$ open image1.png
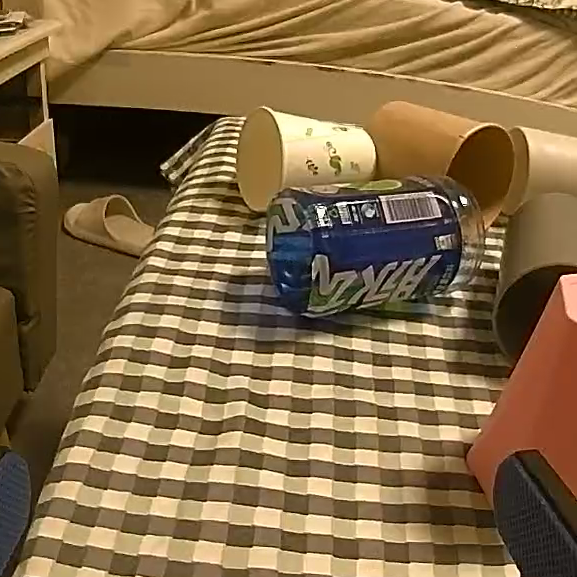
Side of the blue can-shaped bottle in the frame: right.
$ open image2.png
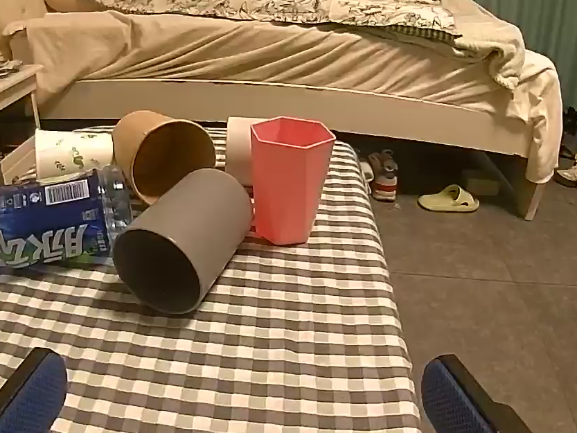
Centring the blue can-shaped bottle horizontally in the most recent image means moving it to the right.
